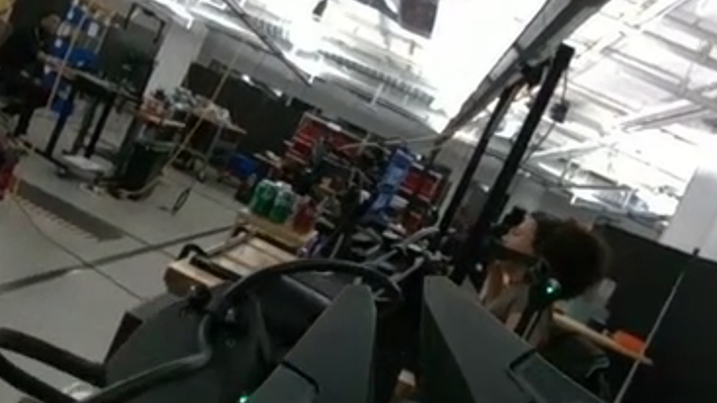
In this image, the depth of the spot at pixel (67, 63) is roughly 5.29 meters.
From the camera's viewpoint, the closer of the spot at pixel (674, 89) and the spot at pixel (585, 104) is the spot at pixel (674, 89).
From the lens, the spot at pixel (462, 34) is about 5.20 meters away.
The spot at pixel (674, 89) lies at a distance from the spot at pixel (360, 130) of about 2.47 meters.
The spot at pixel (227, 130) is at a depth of 5.74 meters.
The distance from the camera to the spot at pixel (360, 130) is 5.68 meters.
The spot at pixel (444, 135) is at a depth of 5.14 meters.
The distance separating the spot at pixel (227, 130) and the spot at pixel (462, 34) is roughly 2.22 meters.
